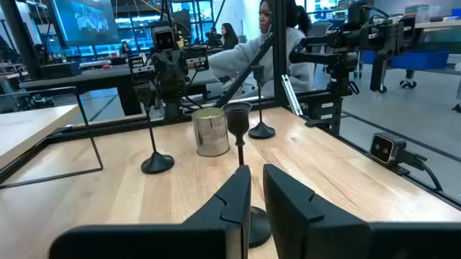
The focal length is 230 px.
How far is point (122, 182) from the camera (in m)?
0.445
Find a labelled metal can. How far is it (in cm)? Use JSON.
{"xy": [209, 118], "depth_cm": 47.8}
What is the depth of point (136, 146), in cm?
59.6
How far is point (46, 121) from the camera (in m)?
0.349
